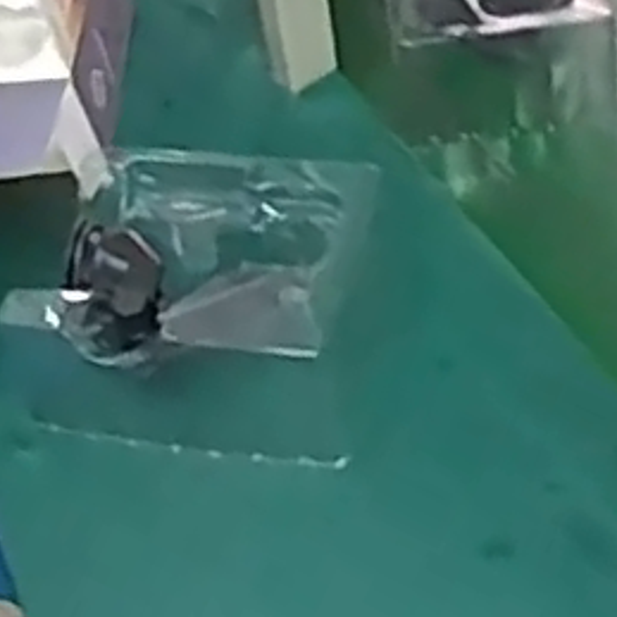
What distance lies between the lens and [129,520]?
0.747m

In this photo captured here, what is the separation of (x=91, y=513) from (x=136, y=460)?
4.2 centimetres

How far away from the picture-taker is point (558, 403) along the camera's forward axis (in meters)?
0.740

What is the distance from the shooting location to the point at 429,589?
70.2 cm

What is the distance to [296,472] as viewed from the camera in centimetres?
76.2

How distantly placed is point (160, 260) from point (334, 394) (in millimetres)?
128

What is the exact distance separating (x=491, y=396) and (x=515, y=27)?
295 mm

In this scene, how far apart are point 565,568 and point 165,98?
0.519 m

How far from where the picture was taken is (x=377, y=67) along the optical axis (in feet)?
3.081

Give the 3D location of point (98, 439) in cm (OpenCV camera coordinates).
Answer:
(-12.0, 7.4, 78.9)

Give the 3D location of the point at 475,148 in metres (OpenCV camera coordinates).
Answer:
(0.115, -0.110, 0.933)

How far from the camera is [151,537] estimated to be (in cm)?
74.2

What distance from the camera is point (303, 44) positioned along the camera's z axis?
3.130 feet

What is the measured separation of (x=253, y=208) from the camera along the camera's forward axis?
2.632 ft

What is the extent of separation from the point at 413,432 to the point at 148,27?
1.606ft

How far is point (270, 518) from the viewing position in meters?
0.745

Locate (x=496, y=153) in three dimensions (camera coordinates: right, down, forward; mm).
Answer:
(129, -107, 932)
